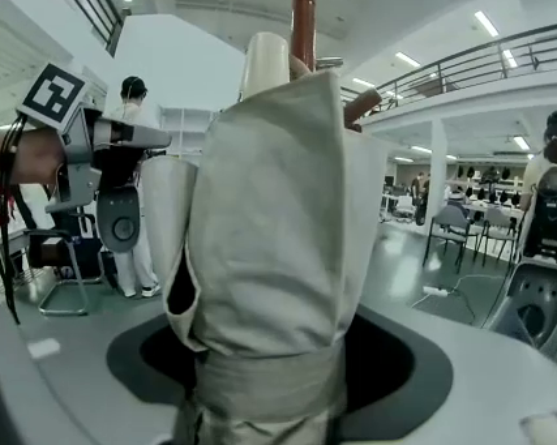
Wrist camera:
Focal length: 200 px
### Find the depth of the spot at (x=368, y=125).
a. 20.38 m
b. 4.41 m
c. 9.48 m
b.

### In this picture, how far from the camera is the spot at (x=416, y=295)?
a. 0.88 m
b. 1.54 m
b.

### Please report the distance between the lens and the spot at (x=265, y=29).
a. 4.50 m
b. 8.55 m
c. 2.37 m
a.

### Would the spot at (x=416, y=127) be farther from the viewpoint than the spot at (x=449, y=219)?
a. Yes
b. No
a.

### Which of these two is further from the camera: the spot at (x=166, y=125), the spot at (x=371, y=131)?
a. the spot at (x=371, y=131)
b. the spot at (x=166, y=125)
a.

